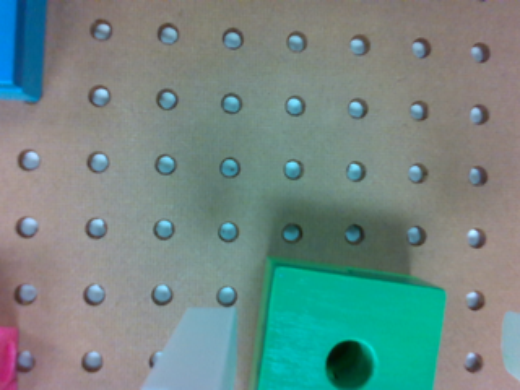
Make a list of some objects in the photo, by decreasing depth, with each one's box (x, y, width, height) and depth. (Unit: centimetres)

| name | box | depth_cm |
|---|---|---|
| pink block | [0, 327, 18, 63] | 18.3 |
| green block | [250, 258, 195, 132] | 16.8 |
| blue block | [0, 0, 47, 102] | 16.7 |

